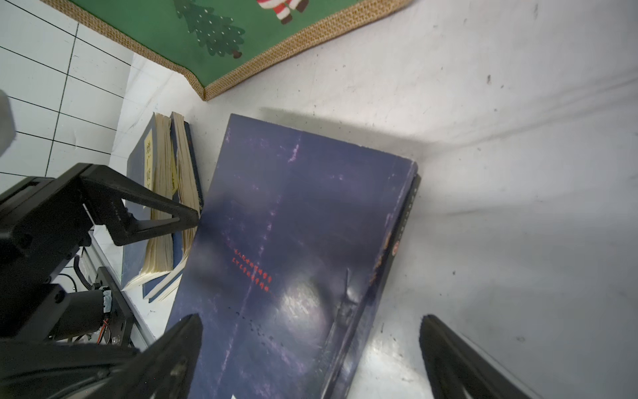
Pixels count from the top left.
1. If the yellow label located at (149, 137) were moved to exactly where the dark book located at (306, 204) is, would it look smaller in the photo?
no
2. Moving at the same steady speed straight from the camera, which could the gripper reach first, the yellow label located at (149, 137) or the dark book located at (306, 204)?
the dark book
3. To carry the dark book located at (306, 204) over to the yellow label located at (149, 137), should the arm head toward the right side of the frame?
no
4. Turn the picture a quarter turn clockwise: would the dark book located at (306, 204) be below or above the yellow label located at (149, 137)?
below
